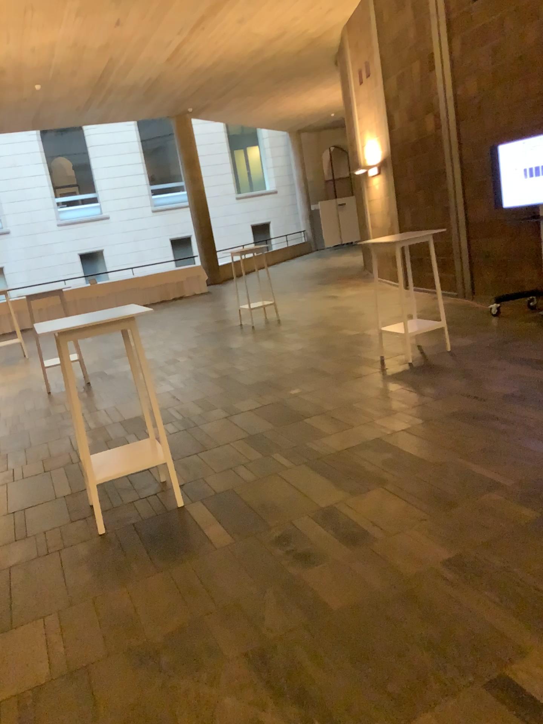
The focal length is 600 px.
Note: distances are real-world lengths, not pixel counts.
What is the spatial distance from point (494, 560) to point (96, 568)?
1.87 metres

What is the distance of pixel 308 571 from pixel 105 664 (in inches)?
35.6

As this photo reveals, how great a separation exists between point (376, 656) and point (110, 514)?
1.98 metres

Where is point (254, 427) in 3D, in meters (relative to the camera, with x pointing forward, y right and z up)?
(4.61, -0.12, -0.56)

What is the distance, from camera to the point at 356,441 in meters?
4.02

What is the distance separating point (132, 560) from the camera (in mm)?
2996

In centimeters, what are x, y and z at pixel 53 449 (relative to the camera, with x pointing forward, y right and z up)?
(475, -172, -76)

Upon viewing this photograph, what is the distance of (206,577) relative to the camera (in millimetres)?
2736

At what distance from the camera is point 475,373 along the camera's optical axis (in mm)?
4934

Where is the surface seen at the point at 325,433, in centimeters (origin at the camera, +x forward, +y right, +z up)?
(426, 39, -56)

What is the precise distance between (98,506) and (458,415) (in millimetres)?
2444

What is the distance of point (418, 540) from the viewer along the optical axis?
2.73m

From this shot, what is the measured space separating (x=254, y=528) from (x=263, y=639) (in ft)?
2.84

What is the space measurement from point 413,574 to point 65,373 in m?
2.04

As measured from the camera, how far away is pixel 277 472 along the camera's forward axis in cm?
375

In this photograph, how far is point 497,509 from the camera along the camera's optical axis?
2865mm

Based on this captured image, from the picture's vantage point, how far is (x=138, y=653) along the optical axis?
2.30 meters

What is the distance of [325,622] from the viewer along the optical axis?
2.30 metres
